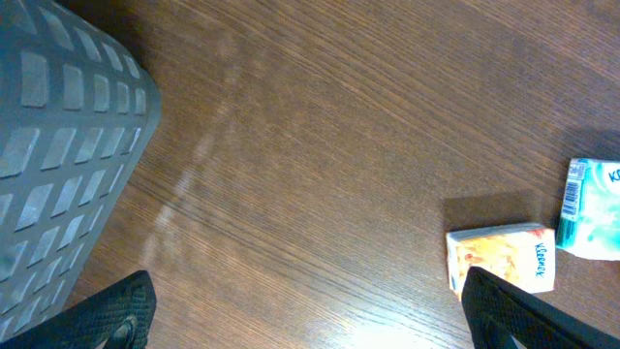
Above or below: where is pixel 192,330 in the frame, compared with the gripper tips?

below

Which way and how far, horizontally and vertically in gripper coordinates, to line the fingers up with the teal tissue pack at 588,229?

8.4 in to the right, 2.7 in down

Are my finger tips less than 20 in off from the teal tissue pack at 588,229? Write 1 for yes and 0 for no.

1

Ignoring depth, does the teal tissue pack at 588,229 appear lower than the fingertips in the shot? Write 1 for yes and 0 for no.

0

